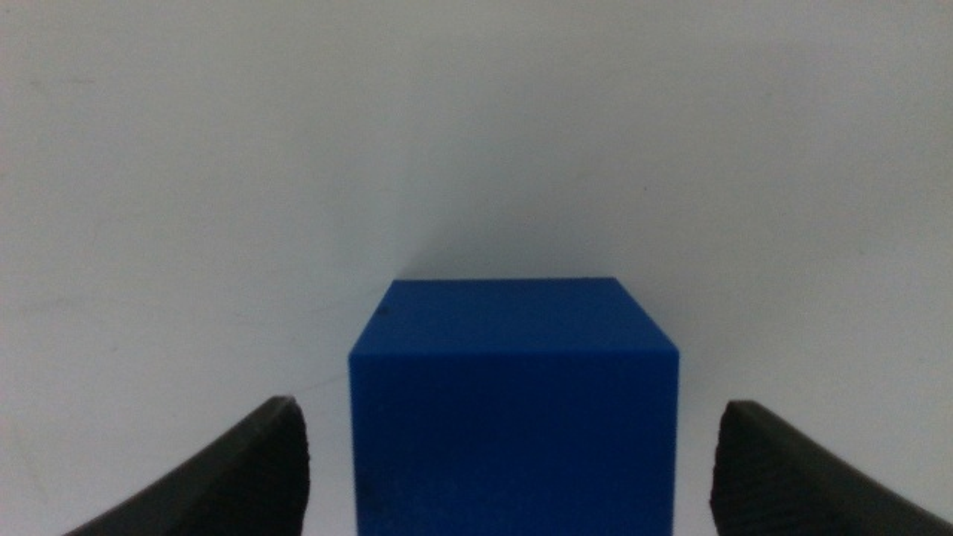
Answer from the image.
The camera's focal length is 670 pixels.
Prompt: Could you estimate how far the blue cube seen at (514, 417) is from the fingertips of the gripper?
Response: 1.4 centimeters

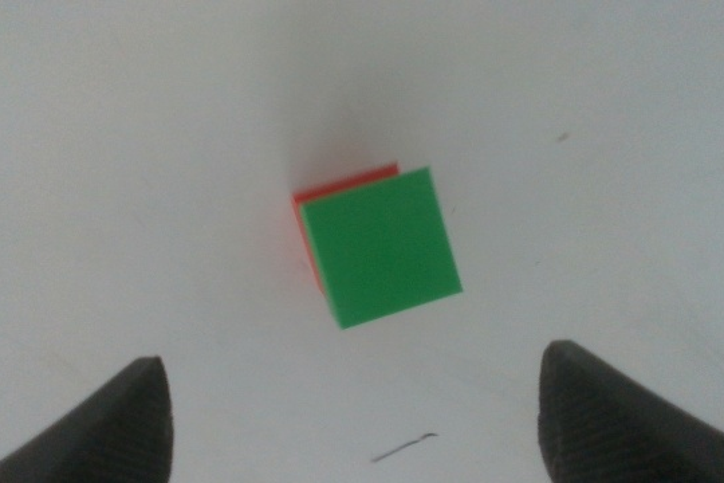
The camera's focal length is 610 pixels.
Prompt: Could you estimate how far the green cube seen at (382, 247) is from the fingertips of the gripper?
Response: 11.0 centimeters

